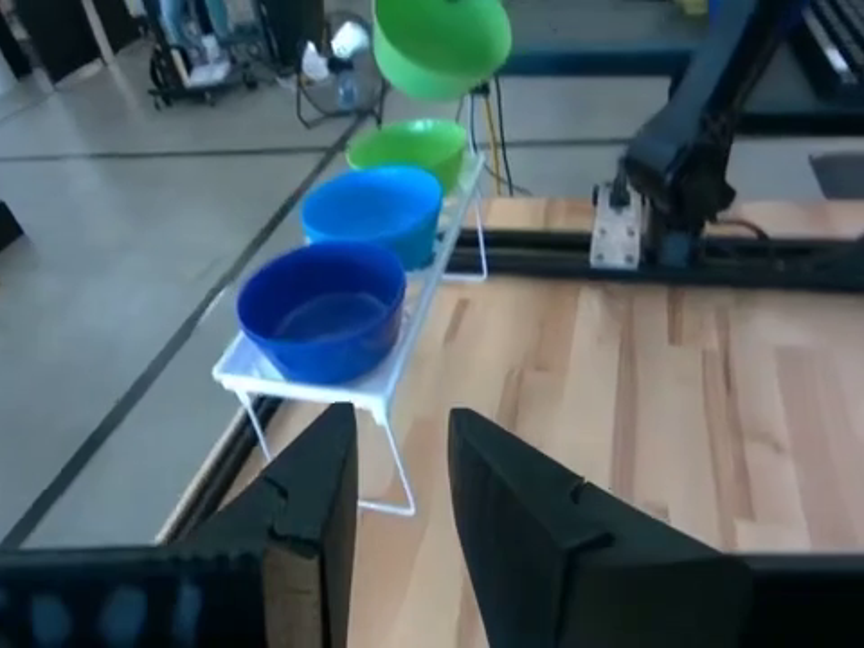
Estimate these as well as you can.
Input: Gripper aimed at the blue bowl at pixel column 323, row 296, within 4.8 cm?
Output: no
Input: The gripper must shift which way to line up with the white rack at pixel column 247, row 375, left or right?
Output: left
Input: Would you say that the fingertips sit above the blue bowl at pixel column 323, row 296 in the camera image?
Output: no
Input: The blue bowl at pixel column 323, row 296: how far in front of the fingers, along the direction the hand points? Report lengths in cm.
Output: 34.1 cm
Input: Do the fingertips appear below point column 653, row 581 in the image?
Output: no
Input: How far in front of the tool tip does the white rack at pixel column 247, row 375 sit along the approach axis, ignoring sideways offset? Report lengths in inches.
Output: 11.0 in
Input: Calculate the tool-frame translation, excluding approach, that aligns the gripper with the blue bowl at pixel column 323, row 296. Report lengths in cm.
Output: 3.6 cm left, 7.6 cm down
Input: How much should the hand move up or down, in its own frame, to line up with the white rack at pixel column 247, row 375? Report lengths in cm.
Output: 11.6 cm down
